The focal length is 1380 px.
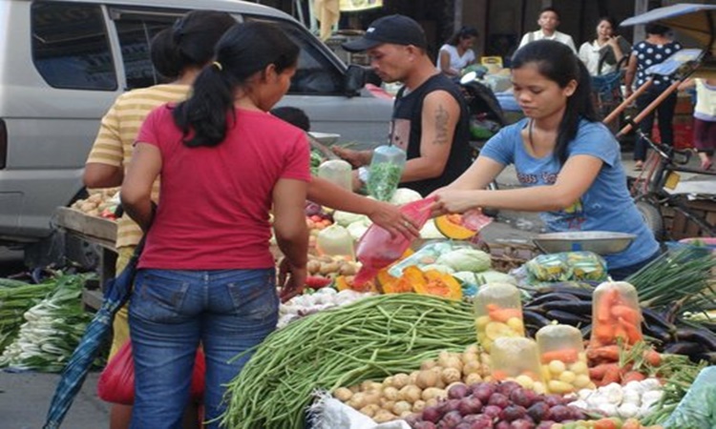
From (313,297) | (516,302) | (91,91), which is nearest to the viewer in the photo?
(516,302)

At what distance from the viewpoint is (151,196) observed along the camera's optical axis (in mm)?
4738

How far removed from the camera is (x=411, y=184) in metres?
6.92

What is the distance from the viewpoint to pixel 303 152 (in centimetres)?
443

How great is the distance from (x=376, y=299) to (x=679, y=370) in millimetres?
1065

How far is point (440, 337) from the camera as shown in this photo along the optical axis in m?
4.57

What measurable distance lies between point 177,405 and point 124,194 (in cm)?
76

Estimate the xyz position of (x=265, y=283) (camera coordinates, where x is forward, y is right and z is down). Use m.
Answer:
(4.62, -0.31, 0.23)

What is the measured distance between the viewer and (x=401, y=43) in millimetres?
6703

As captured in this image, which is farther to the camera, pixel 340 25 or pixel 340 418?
pixel 340 25

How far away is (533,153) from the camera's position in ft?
17.6

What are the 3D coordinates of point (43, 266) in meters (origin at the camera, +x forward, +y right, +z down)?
(9.30, -2.11, 0.35)

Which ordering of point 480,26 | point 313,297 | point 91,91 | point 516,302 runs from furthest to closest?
point 480,26 → point 91,91 → point 313,297 → point 516,302

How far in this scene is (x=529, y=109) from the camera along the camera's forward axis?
17.0 feet

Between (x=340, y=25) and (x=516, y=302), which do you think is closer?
(x=516, y=302)

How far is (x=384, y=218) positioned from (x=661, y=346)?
1085mm

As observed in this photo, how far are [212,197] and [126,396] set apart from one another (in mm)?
1012

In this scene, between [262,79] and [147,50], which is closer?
[262,79]

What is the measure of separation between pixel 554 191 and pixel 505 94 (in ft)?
31.7

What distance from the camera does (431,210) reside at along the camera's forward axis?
5.17m

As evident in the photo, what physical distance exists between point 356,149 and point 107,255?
359 cm

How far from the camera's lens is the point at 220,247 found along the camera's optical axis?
447 centimetres

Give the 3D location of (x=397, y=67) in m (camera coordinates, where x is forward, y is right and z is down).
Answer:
(6.74, 0.19, -0.72)
